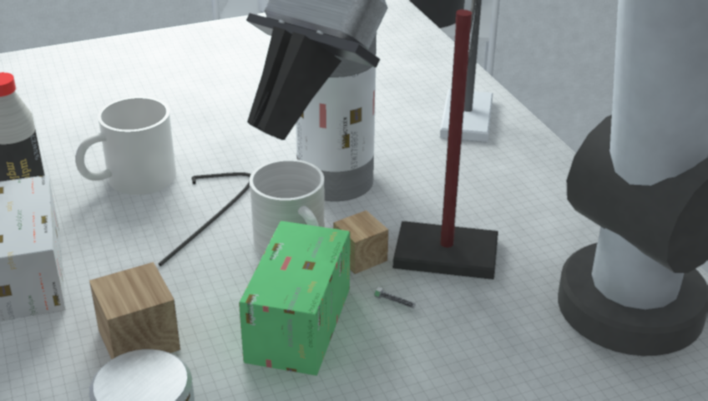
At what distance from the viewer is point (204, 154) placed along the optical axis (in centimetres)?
119.1

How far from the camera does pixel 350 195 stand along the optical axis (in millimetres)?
1112

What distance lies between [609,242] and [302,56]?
44.2 centimetres

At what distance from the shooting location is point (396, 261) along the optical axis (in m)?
1.006

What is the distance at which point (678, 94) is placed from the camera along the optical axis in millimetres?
773

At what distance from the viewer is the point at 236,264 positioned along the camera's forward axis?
1018mm

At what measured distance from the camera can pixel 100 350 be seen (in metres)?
0.913

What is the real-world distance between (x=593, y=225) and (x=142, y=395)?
1.711 feet

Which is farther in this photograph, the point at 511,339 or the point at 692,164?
the point at 511,339

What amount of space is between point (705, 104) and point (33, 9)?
102.92 inches

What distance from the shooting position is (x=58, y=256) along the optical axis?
3.216 ft

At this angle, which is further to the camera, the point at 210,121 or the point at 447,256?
the point at 210,121

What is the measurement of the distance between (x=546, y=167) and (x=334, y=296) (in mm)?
379

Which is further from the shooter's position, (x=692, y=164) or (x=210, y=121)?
(x=210, y=121)

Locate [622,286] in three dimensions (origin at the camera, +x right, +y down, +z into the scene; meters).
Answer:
(0.244, 0.079, 0.907)

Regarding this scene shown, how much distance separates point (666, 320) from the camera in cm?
90.0

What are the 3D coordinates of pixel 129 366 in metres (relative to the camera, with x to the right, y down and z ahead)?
(-0.190, 0.141, 0.846)
